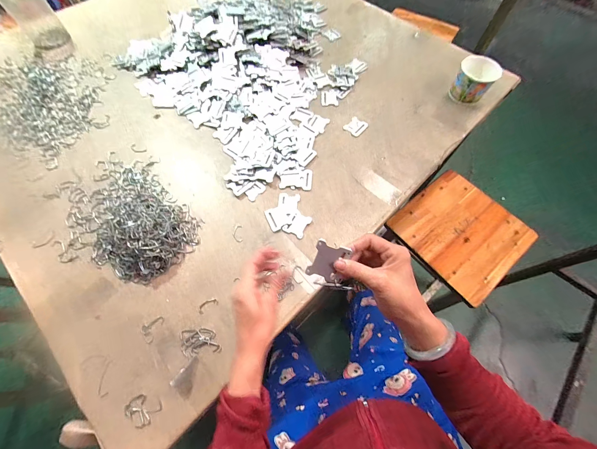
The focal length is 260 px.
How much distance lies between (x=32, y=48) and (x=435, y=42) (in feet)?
3.899

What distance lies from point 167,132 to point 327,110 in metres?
0.402

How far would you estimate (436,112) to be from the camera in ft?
2.162

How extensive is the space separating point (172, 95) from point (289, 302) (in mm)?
607

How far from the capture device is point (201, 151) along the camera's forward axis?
0.611 metres

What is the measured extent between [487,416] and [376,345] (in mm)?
279

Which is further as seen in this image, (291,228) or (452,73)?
(452,73)

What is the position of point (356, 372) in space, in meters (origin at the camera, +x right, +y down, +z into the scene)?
(0.123, 0.314, 0.553)

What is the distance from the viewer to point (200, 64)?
0.681 meters

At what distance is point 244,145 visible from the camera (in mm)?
606

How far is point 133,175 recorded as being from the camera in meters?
0.575

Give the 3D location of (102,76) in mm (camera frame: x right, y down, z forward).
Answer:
(-543, -409, 720)

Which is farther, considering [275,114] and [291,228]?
[275,114]

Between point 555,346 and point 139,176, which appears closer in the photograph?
point 139,176

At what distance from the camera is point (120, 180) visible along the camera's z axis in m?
0.571

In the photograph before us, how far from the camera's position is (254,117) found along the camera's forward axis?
64.5cm

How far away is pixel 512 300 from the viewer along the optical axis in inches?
53.24

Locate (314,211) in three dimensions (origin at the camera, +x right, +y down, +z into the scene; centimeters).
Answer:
(3.4, -2.8, 54.1)

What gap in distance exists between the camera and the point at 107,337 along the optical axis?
17.12 inches

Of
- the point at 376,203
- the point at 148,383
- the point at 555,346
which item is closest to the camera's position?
the point at 148,383

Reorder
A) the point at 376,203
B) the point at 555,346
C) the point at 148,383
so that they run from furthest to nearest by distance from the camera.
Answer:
the point at 555,346
the point at 376,203
the point at 148,383

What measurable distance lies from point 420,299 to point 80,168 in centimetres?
72.4

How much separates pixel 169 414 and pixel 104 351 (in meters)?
0.151
